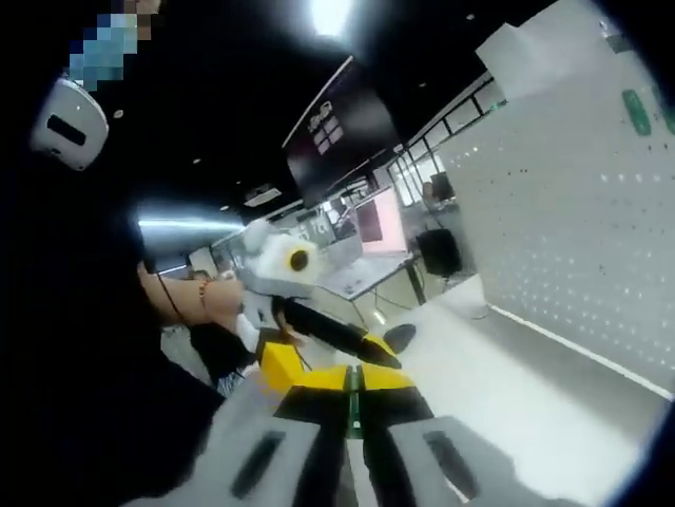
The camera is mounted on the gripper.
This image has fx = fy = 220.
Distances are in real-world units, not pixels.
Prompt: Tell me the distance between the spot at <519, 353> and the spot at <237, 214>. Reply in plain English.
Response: From the spot at <519, 353> to the spot at <237, 214> it is 568.2 cm.

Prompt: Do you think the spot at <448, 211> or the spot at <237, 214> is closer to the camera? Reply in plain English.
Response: When the spot at <448, 211> and the spot at <237, 214> are compared by distance to the camera, the closer is the spot at <448, 211>.

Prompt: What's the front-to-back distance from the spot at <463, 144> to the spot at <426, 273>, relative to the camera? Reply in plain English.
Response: The additional distance from the camera to the spot at <426, 273>, beyond the spot at <463, 144>, is 275.3 cm.

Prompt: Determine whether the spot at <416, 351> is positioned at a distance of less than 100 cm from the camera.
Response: yes

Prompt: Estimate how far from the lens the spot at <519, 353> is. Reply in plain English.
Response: In camera coordinates, the spot at <519, 353> has a depth of 27.4 cm.

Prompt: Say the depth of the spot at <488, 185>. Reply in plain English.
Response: The camera sees the spot at <488, 185> at a depth of 30.5 cm.

